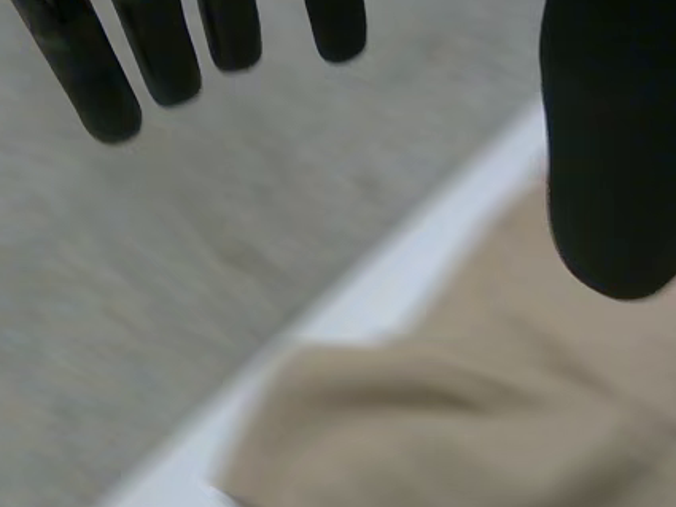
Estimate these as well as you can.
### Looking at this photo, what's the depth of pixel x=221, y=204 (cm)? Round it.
Approx. 69 cm.

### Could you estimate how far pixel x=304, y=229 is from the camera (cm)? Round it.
Approx. 73 cm.

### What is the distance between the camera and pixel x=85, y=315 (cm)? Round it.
Approx. 63 cm.

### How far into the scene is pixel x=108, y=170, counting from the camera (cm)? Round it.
Approx. 64 cm.

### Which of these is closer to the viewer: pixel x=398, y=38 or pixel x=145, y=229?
Pixel x=145, y=229.

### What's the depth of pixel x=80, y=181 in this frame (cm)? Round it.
Approx. 62 cm.

